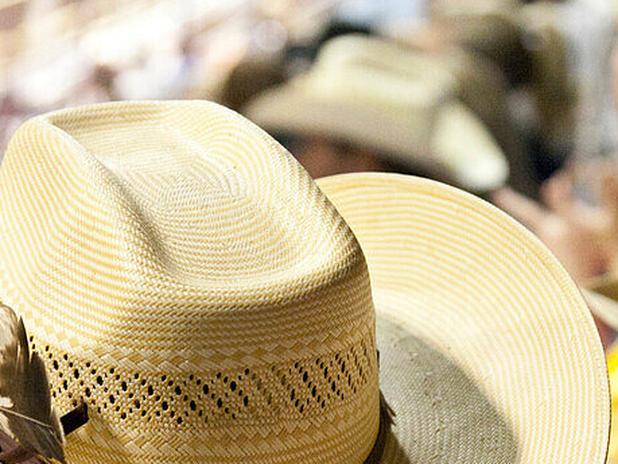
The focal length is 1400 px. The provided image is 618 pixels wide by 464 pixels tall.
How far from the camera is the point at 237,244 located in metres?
1.00

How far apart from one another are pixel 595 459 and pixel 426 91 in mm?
2531

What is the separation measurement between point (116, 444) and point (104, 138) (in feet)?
0.89

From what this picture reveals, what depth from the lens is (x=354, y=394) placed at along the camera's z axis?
1.00 metres

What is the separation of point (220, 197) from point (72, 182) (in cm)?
11

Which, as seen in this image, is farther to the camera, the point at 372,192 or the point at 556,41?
the point at 556,41

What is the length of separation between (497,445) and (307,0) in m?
4.13

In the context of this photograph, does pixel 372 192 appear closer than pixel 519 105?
Yes

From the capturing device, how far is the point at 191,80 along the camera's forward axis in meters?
4.50

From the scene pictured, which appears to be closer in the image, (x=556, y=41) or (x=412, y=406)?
(x=412, y=406)

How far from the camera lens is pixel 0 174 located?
1.06 metres

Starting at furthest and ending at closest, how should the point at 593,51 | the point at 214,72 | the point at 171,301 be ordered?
the point at 593,51 → the point at 214,72 → the point at 171,301

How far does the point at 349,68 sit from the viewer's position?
11.6ft

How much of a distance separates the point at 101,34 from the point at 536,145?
1.53 m

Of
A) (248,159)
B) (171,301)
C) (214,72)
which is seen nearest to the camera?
(171,301)

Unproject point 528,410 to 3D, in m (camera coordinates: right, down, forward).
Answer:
(0.17, 0.14, 1.07)

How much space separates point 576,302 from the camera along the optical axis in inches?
42.6

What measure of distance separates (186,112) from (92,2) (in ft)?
14.3

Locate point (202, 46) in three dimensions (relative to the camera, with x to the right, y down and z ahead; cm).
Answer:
(-35, -62, 484)

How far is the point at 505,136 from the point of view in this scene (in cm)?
400

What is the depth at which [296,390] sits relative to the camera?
958 mm

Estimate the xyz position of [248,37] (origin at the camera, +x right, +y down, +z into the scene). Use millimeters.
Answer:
(-198, -648, 4774)

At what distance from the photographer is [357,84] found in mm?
3412
